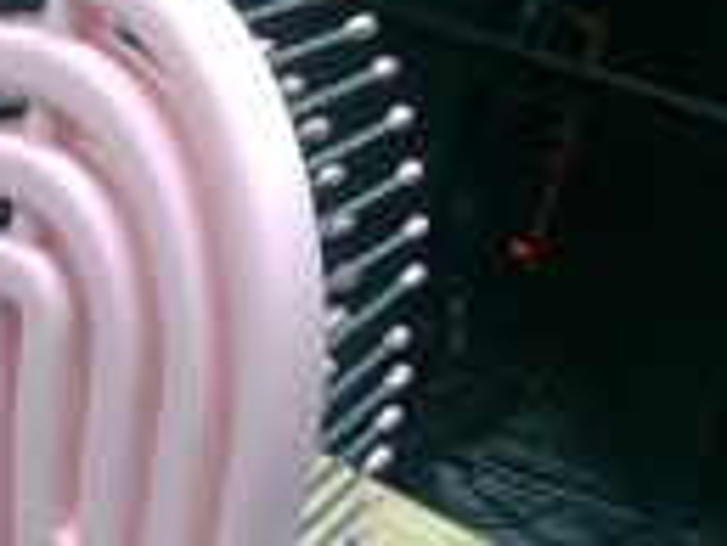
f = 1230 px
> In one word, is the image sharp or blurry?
Blurry
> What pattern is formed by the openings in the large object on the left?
Nested curved arches
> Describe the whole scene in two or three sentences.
A pale pink vented hairbrush fills the left side of the view, with its thin, ball-tipped bristles pointing to the right. Behind it is a dark area with a small glowing red light and what look like cables near the bottom. A pale yellowish surface shows at the lower edge.
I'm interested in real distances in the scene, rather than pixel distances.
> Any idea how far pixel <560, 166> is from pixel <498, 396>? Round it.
0.4 meters
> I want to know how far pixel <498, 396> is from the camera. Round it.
2.1 meters
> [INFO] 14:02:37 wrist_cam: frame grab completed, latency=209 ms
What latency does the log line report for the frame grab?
209 ms
